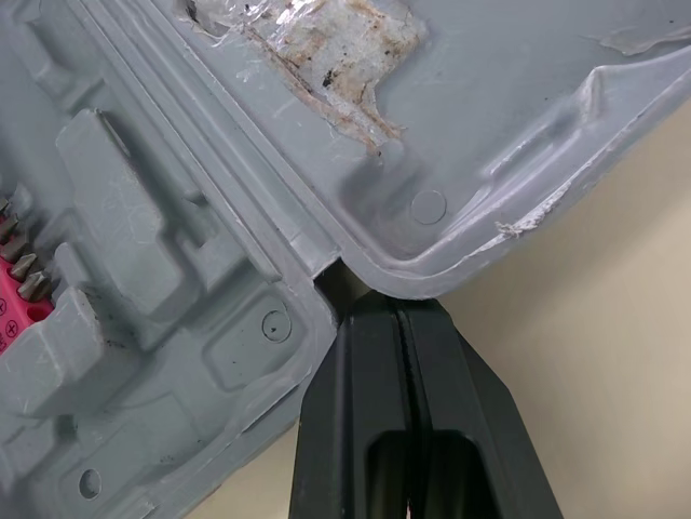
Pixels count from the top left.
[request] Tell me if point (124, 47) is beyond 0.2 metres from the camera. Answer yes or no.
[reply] no
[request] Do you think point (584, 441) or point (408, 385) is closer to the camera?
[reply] point (408, 385)
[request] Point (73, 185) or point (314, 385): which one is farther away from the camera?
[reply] point (73, 185)
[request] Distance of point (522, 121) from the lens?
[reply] 0.091 metres
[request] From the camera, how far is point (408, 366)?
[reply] 0.067 metres
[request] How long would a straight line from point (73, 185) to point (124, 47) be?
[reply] 0.042 metres
